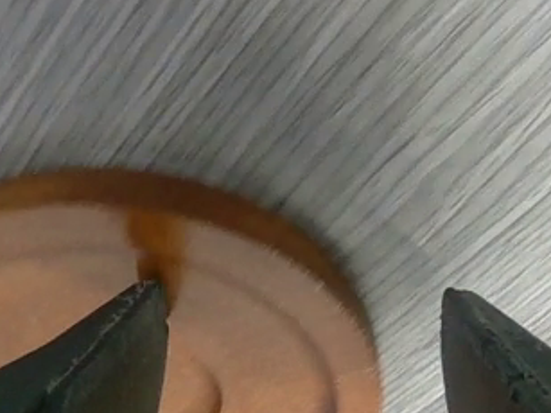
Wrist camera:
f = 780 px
* **point-to-point distance the coaster at pixel 271,352–point 535,408:** 81 mm
* **the coaster at pixel 271,352 z distance from camera:** 161 mm
* **point 261,236 depth:** 145 mm
